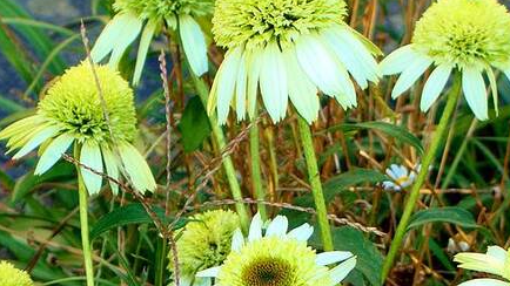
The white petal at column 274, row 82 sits 23.9 inches from the camera.
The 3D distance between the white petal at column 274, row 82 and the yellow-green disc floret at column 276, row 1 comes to 1.1 inches.
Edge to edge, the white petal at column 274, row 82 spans 0.4 inches.
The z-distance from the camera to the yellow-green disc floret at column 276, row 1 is 23.9 inches.
